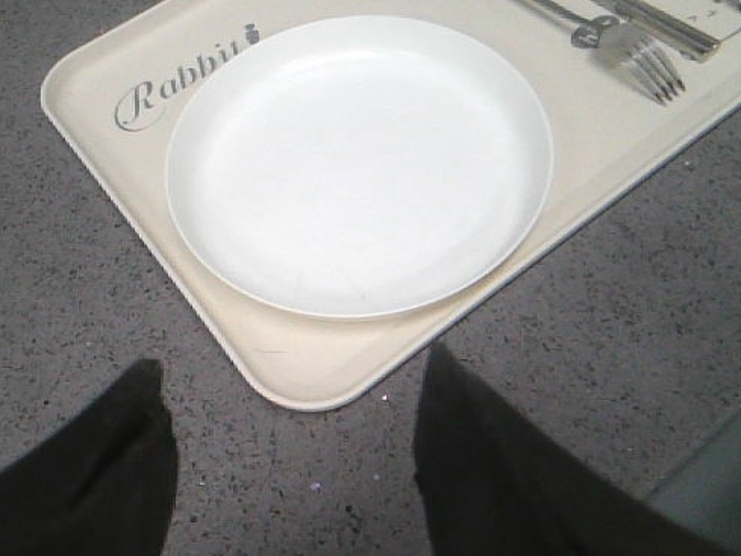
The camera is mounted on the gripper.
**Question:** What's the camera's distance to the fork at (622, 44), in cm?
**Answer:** Looks like 37.8 cm.

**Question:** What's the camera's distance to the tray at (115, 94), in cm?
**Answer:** Looks like 42.1 cm.

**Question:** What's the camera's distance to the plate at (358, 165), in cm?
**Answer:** Looks like 36.7 cm.

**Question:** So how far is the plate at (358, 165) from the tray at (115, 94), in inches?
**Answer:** approx 5.9 in

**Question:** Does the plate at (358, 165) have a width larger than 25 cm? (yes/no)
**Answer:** No.

